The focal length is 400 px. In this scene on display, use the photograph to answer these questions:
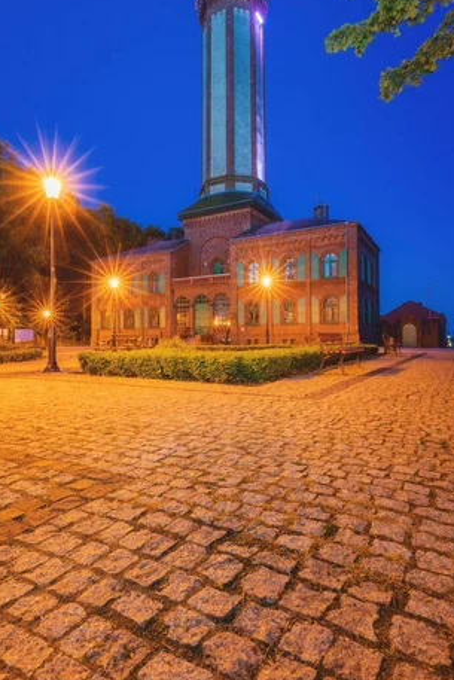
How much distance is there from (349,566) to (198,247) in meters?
37.1

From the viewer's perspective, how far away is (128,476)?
12.6ft

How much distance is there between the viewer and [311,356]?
13.4 meters

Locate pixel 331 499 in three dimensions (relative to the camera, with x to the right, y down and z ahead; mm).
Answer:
(846, 1288, 3396)

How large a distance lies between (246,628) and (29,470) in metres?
2.85

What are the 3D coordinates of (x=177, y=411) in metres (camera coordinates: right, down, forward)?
(-0.85, 1.21, 6.96)

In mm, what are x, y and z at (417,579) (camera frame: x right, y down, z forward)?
(1060, 1328, 2367)

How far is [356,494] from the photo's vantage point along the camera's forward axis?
350 cm

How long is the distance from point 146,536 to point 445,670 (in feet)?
5.76

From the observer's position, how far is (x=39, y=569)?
2392mm

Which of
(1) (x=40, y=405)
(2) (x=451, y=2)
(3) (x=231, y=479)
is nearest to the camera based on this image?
(3) (x=231, y=479)

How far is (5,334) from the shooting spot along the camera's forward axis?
24.6 m

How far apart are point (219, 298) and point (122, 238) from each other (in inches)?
1008

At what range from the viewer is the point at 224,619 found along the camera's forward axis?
2.02 metres

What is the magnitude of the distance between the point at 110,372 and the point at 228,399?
18.1 ft

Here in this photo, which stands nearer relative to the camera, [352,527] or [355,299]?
[352,527]

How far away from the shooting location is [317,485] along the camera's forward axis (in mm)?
3666

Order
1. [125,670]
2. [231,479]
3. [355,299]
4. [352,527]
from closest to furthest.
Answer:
[125,670], [352,527], [231,479], [355,299]

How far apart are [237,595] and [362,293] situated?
29785mm

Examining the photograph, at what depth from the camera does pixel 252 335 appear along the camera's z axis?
31575 millimetres

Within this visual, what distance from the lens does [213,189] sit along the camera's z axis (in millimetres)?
38833

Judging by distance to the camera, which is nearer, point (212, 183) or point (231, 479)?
point (231, 479)

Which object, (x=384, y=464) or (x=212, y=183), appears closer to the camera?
(x=384, y=464)
